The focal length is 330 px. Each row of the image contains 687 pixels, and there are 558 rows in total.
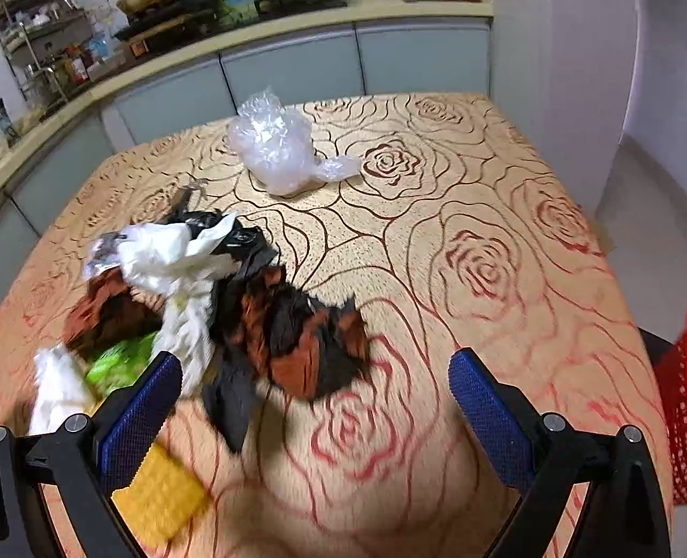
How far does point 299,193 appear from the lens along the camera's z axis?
282 millimetres

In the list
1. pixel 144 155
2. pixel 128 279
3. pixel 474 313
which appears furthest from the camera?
pixel 144 155

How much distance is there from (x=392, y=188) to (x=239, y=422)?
21.7 cm

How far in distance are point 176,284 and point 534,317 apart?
210mm

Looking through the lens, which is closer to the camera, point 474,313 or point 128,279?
point 128,279

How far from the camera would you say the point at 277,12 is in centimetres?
73.8

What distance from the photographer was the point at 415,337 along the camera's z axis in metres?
0.183

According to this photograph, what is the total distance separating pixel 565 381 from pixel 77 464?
210 mm

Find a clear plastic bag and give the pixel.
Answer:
(280,146)

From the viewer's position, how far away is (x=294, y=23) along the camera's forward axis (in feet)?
2.067

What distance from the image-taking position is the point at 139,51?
90.6 centimetres

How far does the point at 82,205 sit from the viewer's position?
14.25 inches

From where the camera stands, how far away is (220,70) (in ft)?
2.289

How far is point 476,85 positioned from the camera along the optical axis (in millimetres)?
773

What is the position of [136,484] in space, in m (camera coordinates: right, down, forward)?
(-0.099, 0.105, 0.116)

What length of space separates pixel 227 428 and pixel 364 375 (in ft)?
0.258

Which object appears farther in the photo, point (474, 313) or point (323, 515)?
point (474, 313)

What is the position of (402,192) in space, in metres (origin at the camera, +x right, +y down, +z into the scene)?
(0.049, -0.071, 0.265)
